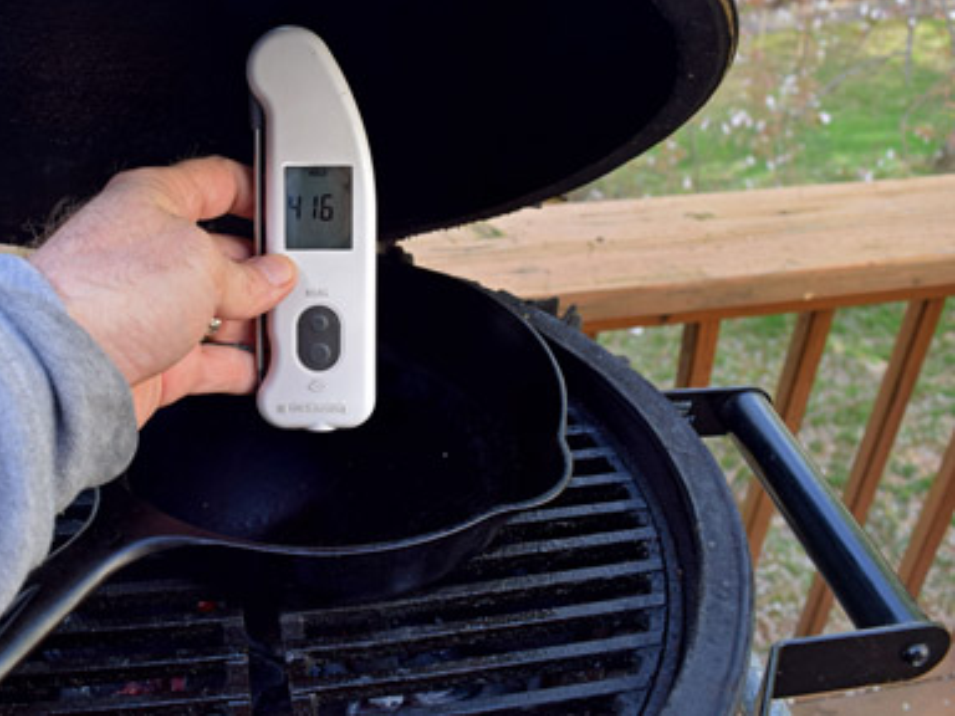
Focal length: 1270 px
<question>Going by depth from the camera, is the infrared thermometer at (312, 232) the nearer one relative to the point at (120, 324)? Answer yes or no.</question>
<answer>No</answer>
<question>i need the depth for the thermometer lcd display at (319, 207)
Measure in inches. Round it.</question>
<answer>About 21 inches</answer>
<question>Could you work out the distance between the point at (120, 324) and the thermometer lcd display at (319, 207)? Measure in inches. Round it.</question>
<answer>About 4 inches</answer>
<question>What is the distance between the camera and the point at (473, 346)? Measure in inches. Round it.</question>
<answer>About 23 inches</answer>
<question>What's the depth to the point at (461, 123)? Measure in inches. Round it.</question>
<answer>About 23 inches</answer>
